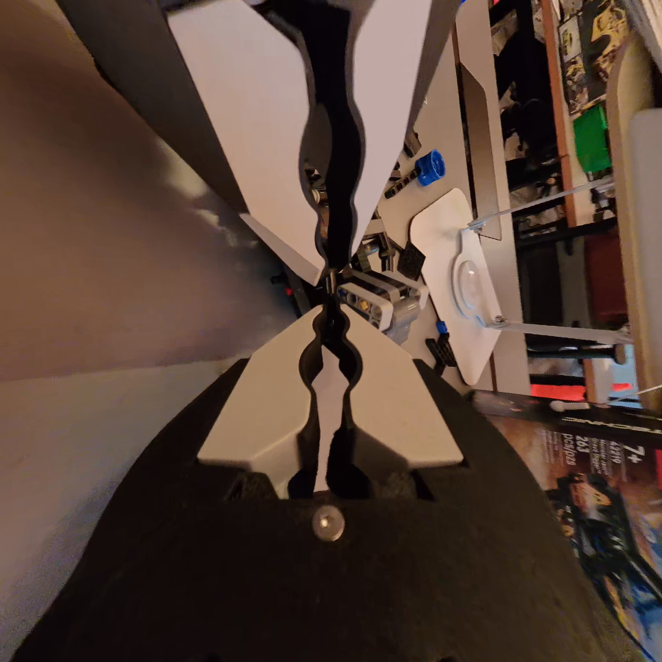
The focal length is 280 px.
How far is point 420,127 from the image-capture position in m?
0.32

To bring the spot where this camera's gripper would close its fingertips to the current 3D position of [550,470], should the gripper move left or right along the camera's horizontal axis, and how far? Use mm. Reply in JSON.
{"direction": "right", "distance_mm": 197}

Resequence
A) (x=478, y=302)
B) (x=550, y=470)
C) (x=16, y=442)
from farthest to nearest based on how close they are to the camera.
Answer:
(x=478, y=302) > (x=550, y=470) > (x=16, y=442)

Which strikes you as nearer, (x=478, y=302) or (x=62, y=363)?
(x=62, y=363)

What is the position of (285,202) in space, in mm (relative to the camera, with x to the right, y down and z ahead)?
(-14, -40, 86)

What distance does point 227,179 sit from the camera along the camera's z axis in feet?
0.24

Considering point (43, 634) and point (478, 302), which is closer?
point (43, 634)

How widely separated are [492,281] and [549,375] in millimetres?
1639

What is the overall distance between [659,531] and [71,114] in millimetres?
437

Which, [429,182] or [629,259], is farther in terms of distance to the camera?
[429,182]

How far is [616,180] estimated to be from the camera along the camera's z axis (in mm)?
213

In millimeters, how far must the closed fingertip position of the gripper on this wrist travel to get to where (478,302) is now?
293

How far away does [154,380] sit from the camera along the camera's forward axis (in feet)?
0.45

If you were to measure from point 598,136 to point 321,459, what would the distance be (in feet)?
6.60

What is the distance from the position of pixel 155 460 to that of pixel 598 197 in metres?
2.39

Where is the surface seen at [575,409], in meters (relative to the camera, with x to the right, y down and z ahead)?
(0.230, 0.073, 0.261)

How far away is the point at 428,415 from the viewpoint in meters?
0.07

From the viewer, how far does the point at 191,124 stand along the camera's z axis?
0.196ft

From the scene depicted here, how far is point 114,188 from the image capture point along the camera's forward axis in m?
0.13

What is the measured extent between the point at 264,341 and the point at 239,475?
121 mm

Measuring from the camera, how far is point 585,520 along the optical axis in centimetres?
23.4

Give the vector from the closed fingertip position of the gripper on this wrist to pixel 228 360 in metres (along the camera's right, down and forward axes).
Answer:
(-0.060, 0.032, 0.008)

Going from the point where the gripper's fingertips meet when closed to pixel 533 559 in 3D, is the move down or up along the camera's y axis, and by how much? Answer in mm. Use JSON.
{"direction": "down", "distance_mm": 54}

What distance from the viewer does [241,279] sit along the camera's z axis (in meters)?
0.17

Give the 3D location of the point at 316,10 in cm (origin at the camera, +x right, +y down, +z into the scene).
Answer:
(-0.4, -7.9, 6.8)

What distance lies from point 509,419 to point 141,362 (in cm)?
31.0

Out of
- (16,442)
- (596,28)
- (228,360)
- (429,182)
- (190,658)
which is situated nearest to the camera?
(190,658)
